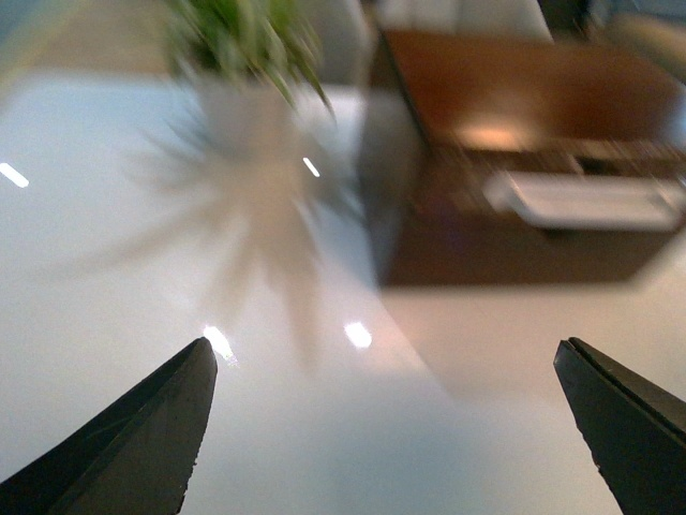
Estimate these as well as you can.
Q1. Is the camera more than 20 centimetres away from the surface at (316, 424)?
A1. yes

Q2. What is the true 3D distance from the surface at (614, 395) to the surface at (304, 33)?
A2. That's roughly 56.9 centimetres.

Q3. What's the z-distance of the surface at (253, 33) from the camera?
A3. Roughly 48.7 centimetres from the viewpoint.

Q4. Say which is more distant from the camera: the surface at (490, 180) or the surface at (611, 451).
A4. I think the surface at (490, 180).

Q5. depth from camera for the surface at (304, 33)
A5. I'd say 54.2 centimetres.

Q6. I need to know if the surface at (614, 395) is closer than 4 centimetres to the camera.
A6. no

